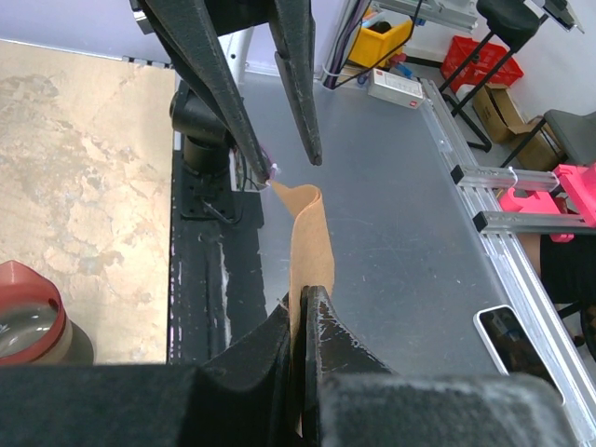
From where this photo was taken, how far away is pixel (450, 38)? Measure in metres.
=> Around 2.657 metres.
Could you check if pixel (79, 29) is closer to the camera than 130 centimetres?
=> Yes.
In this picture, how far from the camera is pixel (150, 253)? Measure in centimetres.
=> Around 50.9 centimetres.
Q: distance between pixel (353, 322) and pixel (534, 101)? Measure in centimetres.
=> Around 269.1 centimetres.
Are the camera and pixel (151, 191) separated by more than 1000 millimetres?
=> No.
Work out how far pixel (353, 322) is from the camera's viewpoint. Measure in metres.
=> Around 0.516 metres.
